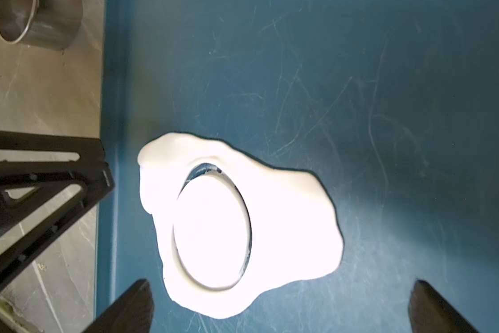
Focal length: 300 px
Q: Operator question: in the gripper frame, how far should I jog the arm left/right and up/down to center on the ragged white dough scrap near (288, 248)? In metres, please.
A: right: 0.006m, then down: 0.044m
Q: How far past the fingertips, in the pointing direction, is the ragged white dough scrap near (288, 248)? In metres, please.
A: 0.059m
